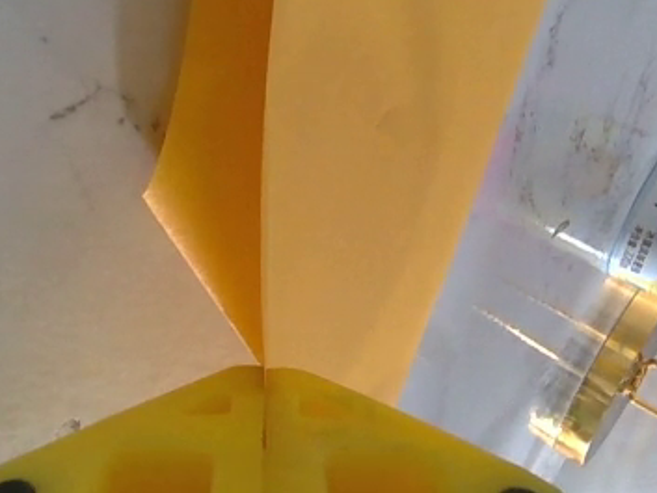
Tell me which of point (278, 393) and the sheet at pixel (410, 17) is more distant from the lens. the sheet at pixel (410, 17)
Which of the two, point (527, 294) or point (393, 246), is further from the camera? point (527, 294)
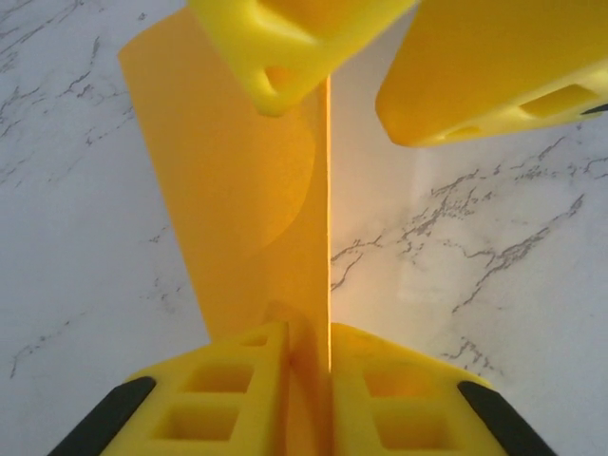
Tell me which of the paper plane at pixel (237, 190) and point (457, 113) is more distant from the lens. the paper plane at pixel (237, 190)
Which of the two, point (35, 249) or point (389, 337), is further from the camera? point (35, 249)
